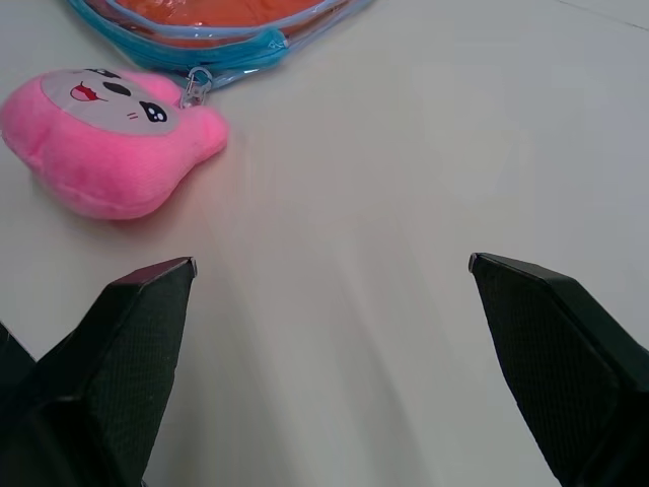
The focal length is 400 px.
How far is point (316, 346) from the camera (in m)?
0.183
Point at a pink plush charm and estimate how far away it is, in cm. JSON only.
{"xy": [106, 137], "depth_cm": 16.5}
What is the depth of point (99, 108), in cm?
17.3
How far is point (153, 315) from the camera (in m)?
0.075
